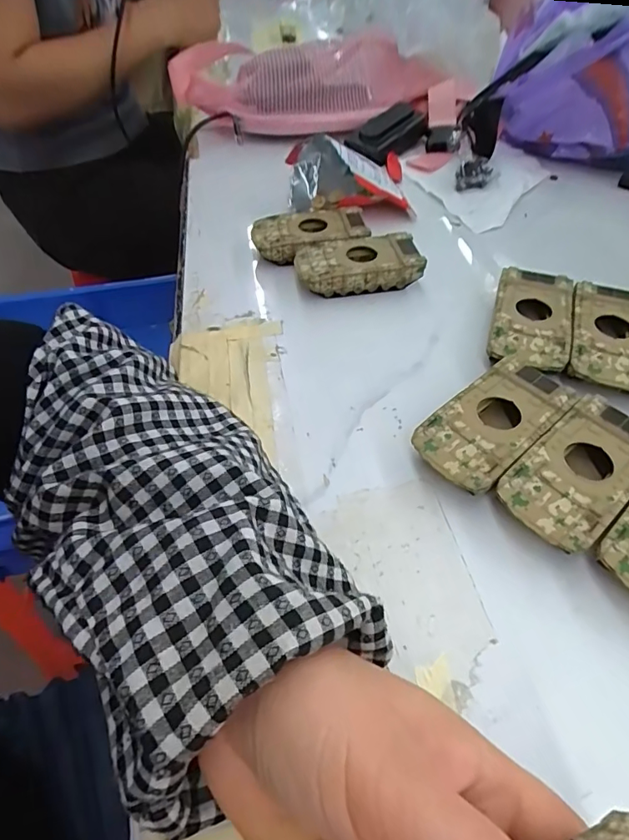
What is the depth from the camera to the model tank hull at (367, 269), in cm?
39.0
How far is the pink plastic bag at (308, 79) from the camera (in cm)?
57.8
